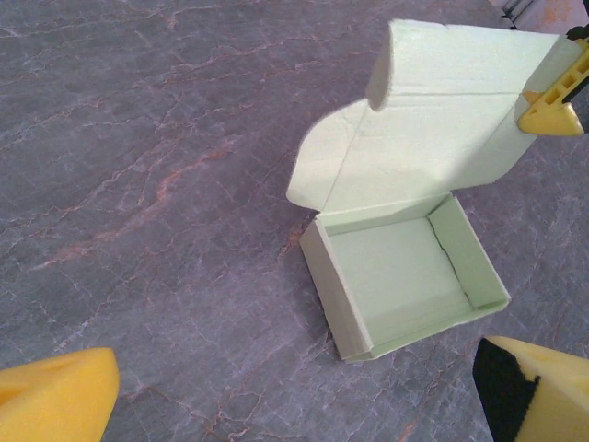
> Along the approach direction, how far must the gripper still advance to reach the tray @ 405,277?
0.201 m
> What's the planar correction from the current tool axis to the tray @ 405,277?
right 0.098 m, then down 0.113 m
